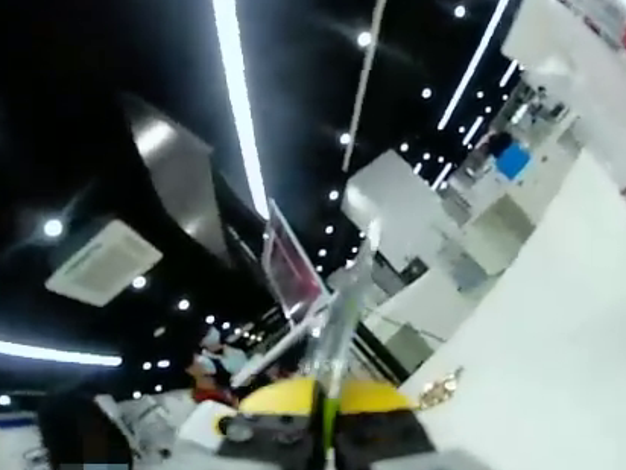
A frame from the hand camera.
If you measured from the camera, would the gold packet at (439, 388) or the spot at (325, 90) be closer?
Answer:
The gold packet at (439, 388).
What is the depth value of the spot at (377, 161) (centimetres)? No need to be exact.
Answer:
499 cm.
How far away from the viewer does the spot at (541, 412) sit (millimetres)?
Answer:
144 mm.
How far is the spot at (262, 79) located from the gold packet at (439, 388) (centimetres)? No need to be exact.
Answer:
273 cm.
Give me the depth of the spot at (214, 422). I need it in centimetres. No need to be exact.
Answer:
22 cm.
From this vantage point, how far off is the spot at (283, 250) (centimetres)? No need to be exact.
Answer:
71 cm.
